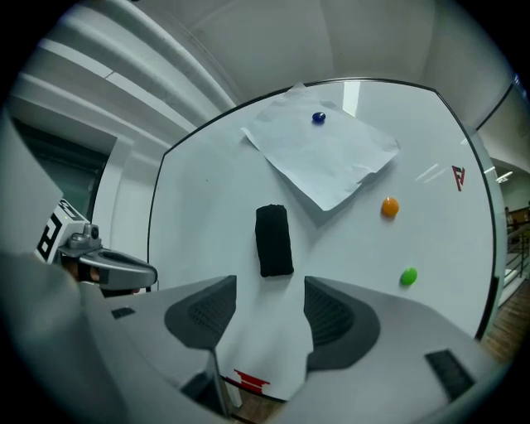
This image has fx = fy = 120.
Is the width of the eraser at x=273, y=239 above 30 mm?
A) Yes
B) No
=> A
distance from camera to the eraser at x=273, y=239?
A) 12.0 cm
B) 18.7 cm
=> B
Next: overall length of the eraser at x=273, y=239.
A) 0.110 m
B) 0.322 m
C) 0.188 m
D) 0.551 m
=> A
